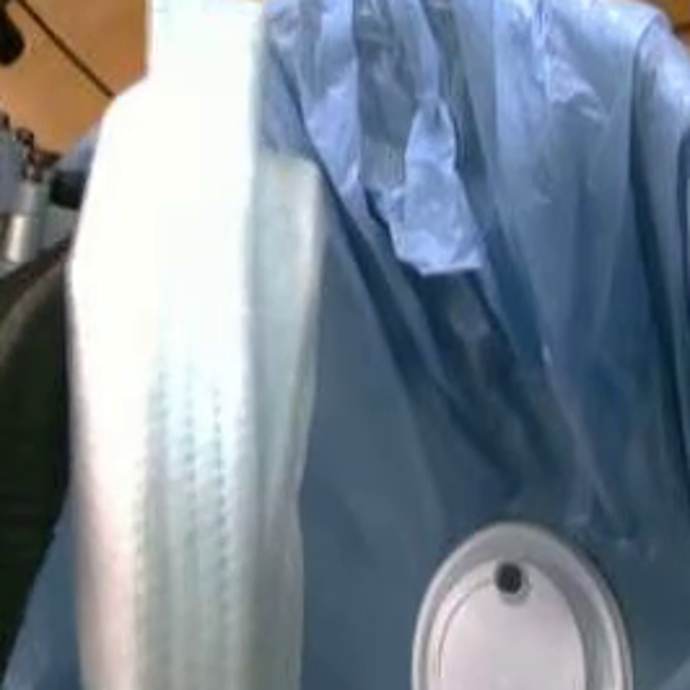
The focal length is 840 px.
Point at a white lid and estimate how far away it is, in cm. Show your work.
Location: (522, 657)
Edge pixels: (413, 656), (629, 656)
Apparent size = 629 - 413 = 216 px
True size ≈ 8.2 cm
Depth = focal length · true size / apparent size = 840 · 8.2 / 216 = 31.9 cm
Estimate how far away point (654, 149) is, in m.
0.19
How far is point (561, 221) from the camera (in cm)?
22.2
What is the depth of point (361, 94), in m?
0.24
